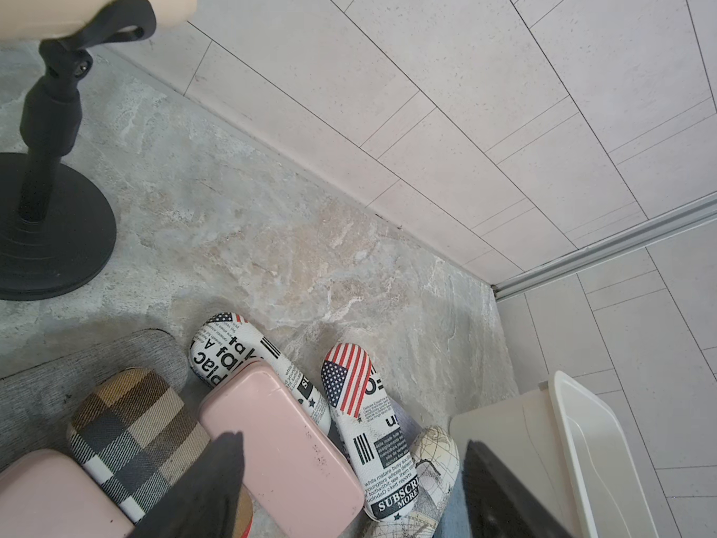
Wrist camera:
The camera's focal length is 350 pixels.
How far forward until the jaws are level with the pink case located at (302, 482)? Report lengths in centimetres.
About 12 centimetres.

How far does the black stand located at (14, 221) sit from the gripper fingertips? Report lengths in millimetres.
About 303 millimetres.

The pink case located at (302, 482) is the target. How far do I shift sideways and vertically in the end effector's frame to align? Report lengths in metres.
Left 0.05 metres and down 0.22 metres.

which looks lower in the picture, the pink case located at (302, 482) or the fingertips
The pink case located at (302, 482).

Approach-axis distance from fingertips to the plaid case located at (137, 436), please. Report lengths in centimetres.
About 8 centimetres.

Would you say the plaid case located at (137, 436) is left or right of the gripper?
Left.

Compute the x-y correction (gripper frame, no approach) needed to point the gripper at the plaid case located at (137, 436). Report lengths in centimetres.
Left 14 centimetres and down 11 centimetres.

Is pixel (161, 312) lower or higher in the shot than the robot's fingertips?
Higher.

